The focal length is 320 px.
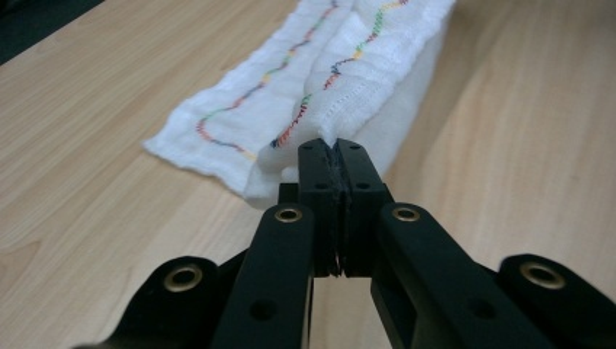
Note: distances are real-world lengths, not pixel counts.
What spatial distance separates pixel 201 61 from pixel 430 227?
0.835ft

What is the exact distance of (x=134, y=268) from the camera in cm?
17.7

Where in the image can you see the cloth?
(320,71)

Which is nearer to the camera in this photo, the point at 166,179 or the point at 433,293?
the point at 433,293

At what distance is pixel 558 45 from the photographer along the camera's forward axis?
255 mm

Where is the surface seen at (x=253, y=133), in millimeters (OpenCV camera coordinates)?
(-39, -30, 223)

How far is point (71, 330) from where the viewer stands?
0.162 metres

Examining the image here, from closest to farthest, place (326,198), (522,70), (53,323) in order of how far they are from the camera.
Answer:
(326,198) → (53,323) → (522,70)

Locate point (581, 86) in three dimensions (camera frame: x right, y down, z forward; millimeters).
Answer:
(202, -65, 231)

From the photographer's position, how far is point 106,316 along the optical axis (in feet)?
0.539

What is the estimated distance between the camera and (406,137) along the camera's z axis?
0.214 meters

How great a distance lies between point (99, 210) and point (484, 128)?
0.259 meters

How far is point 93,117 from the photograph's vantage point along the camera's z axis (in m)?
0.241

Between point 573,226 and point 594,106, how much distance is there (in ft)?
0.336

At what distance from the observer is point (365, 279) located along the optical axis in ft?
0.548

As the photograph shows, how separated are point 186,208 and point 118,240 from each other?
1.68 inches

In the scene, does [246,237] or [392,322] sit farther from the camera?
[246,237]

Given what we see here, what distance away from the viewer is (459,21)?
279 mm
